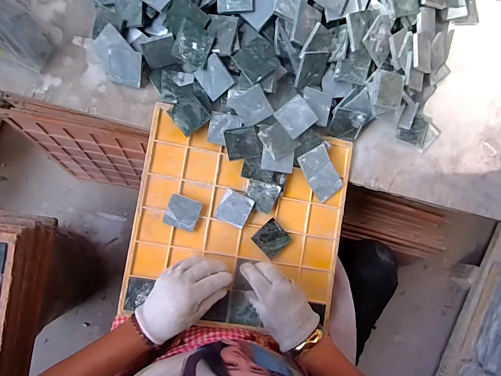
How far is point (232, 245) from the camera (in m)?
0.425
